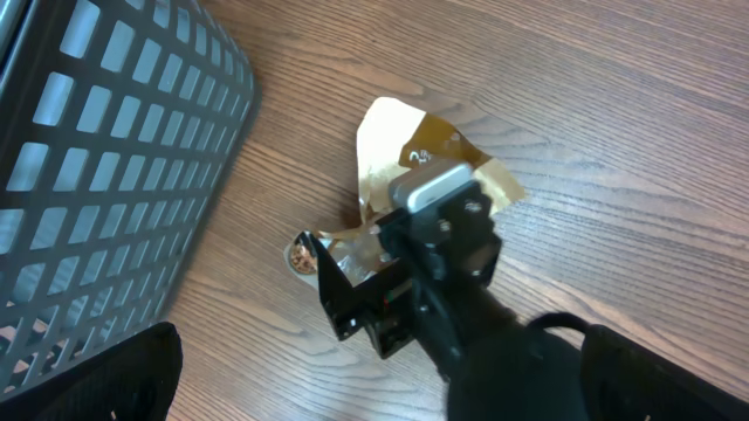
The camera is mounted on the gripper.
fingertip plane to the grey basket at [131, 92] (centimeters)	17.4
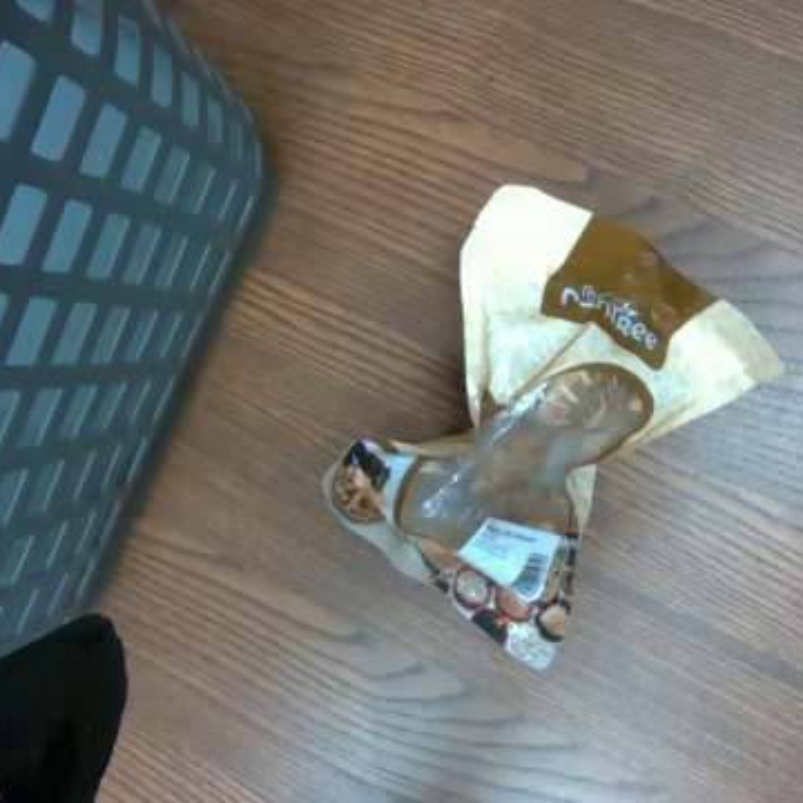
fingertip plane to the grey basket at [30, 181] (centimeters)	17.4
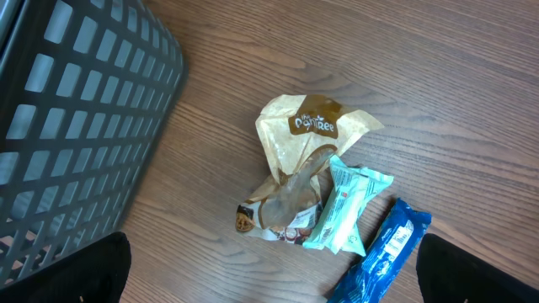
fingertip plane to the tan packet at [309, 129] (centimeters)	22.2
